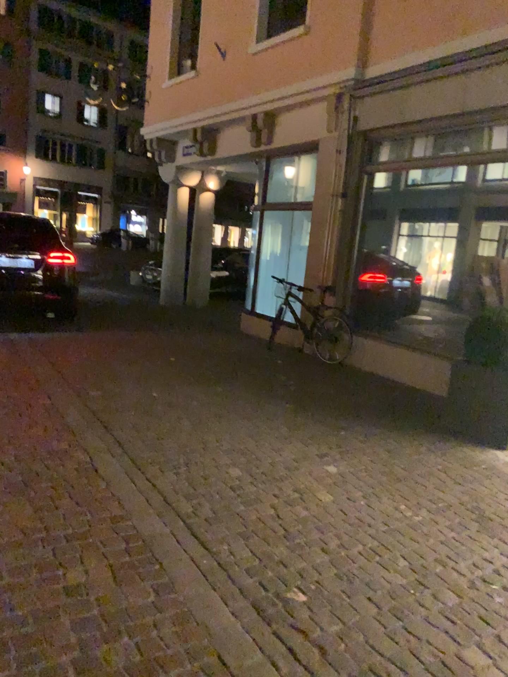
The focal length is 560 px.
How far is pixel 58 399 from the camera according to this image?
15.7ft

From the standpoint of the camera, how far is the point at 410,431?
458 cm

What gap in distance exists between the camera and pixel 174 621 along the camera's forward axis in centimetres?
214

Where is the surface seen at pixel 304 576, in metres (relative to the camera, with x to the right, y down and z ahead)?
(0.23, 1.10, 2.50)

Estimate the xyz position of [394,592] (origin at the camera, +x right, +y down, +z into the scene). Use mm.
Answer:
(612, 1133, 2422)

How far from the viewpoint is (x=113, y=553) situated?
8.40 ft

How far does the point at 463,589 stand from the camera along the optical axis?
2.48m

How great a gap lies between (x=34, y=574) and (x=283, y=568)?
1074 millimetres

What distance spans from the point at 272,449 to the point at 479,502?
1383 mm

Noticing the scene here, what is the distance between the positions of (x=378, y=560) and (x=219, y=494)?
100cm

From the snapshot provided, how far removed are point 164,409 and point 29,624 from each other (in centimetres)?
272

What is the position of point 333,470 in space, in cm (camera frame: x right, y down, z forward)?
(53, 92, 368)

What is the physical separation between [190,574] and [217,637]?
421 millimetres

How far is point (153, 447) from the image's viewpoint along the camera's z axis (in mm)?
3896

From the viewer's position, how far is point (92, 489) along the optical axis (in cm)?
317

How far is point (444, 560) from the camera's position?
2.70 meters

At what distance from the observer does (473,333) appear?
457 cm
